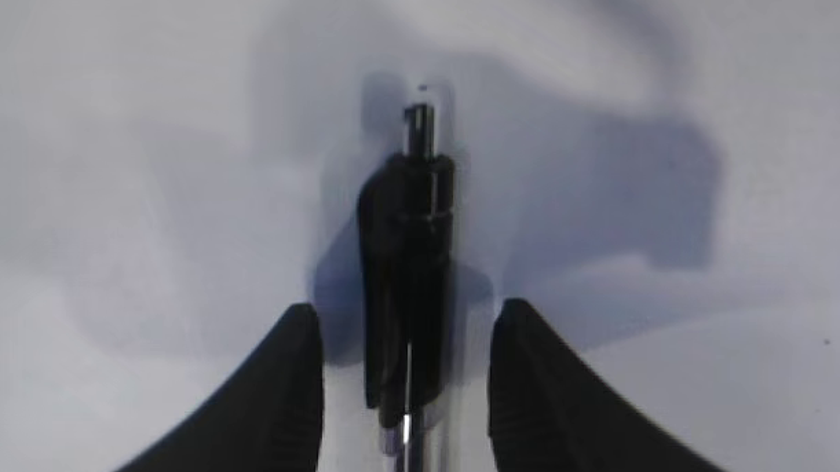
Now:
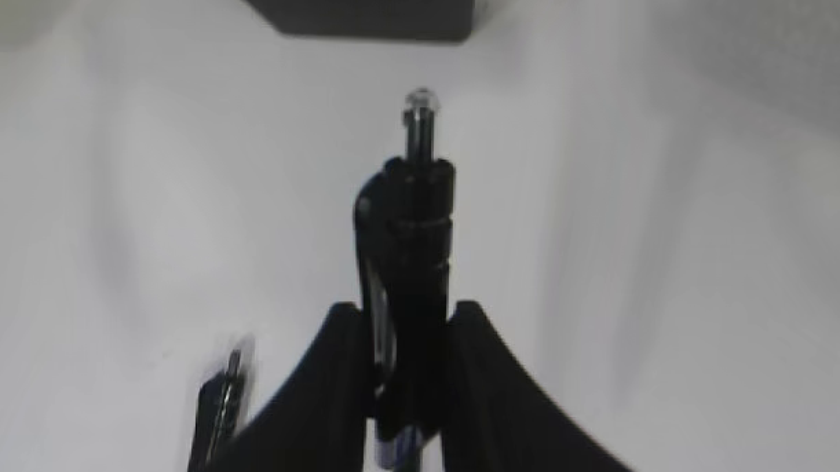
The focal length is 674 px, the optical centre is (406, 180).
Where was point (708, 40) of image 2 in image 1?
out of view
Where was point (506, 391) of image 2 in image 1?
on the gripper
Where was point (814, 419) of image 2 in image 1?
out of view
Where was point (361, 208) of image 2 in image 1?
moved
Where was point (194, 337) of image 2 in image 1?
out of view
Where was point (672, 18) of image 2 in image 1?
out of view
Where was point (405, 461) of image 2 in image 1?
moved
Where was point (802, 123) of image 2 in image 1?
out of view
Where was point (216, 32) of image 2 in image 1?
out of view
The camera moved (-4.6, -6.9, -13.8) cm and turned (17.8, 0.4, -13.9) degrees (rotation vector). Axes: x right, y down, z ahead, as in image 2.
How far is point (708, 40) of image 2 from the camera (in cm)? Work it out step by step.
In image 1: out of view, so can't triangulate
Depth ≈ 24.2 cm
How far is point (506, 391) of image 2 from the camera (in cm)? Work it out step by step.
In image 1: it moves with the camera, so can't triangulate
Depth ≈ 8.7 cm
